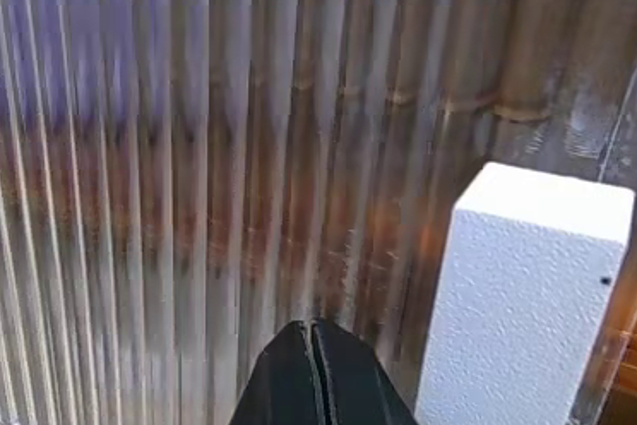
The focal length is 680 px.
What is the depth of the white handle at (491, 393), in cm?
7.5
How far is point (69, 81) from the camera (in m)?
0.143
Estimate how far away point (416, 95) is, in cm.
10.5
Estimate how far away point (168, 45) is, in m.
0.127
